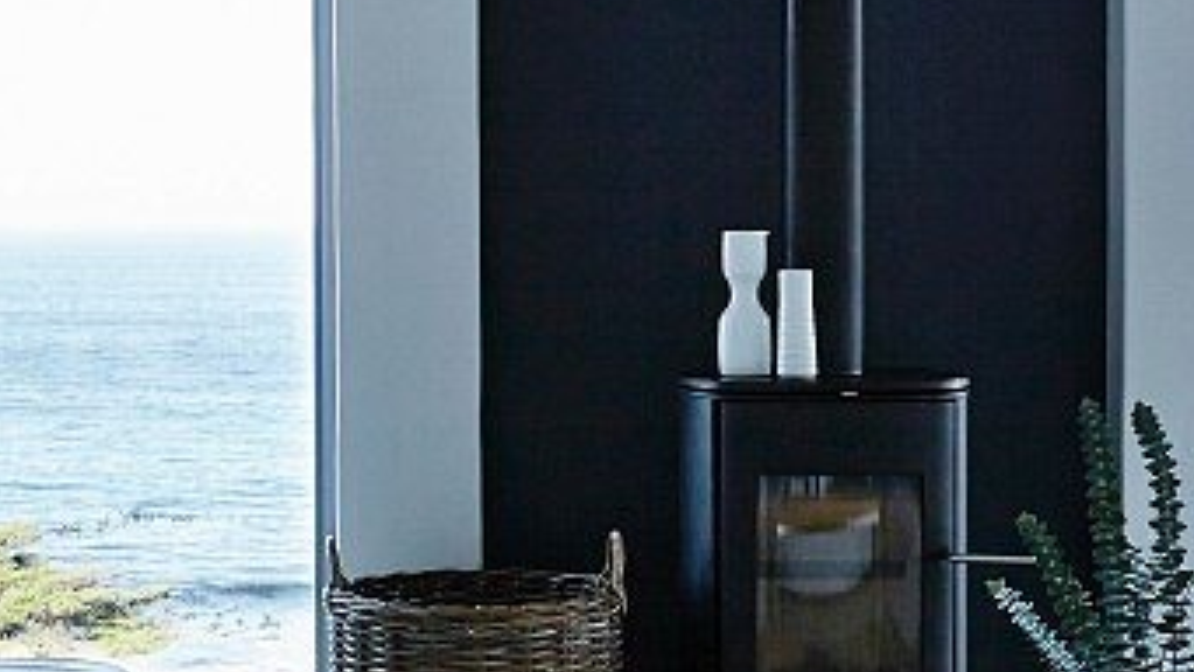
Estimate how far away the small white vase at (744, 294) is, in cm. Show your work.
Edges: (745, 229), (744, 378)
Actual size: about 27.6 cm
Size in pixels = sqrt((745 - 744)^2 + (378 - 229)^2) = 149 px
Focal length: about 2550 px
Distance from the camera = focal length * actual size / size in pixels = 2550 * 27.6 / 149 = 472.3 cm
